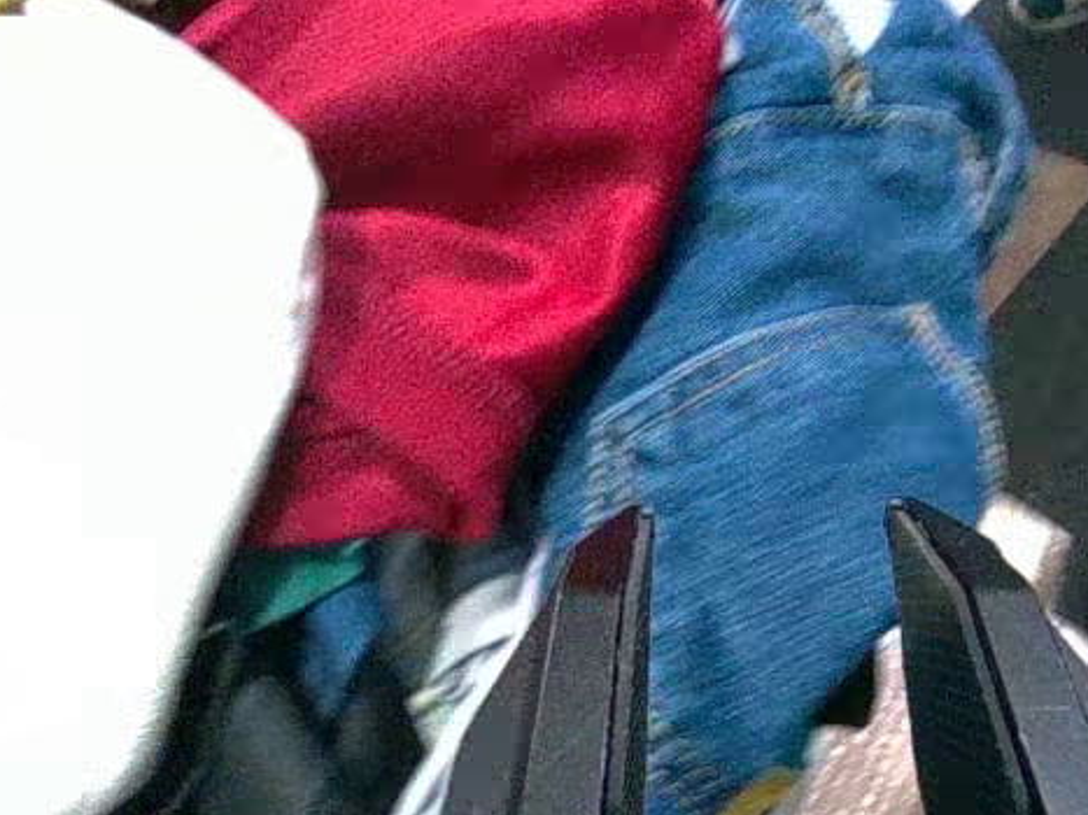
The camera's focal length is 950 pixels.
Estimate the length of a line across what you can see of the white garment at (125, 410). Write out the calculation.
Physical span ≈ 13.7 cm
Opposite edges: (125, 15), (125, 797)
Apparent span = 797 - 15 = 782 px
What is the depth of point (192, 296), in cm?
14.4
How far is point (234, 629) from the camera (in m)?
0.16
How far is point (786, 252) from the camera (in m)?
0.21
